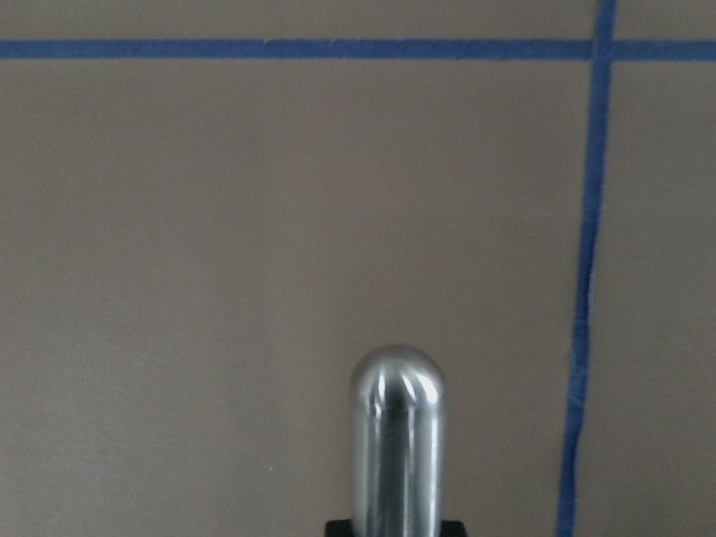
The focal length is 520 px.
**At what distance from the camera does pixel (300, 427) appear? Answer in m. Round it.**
0.30 meters

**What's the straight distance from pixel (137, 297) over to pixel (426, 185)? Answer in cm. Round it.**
17 centimeters

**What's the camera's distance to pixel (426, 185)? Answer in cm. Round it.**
27 centimeters

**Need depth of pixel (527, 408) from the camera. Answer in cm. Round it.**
28 centimeters

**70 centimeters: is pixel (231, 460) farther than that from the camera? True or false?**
false

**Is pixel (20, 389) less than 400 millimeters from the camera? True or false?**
true

